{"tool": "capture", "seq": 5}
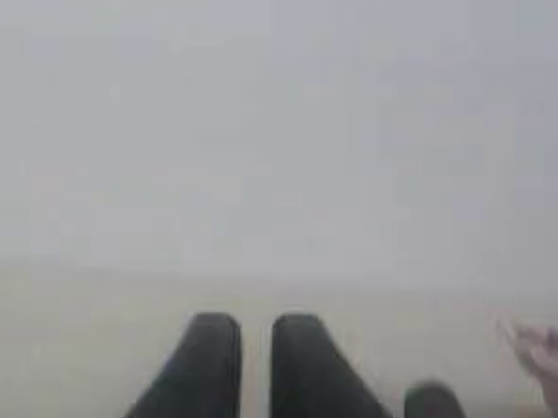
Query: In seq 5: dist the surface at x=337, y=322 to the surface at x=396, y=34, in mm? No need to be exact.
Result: 218 mm
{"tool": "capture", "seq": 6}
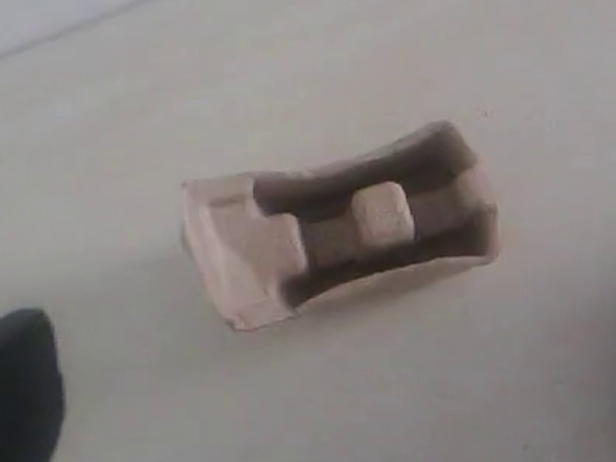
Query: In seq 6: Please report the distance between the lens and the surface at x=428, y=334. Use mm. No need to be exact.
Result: 346 mm
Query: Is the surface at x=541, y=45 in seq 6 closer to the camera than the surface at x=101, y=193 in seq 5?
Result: Yes
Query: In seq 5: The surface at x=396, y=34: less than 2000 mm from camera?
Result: Yes
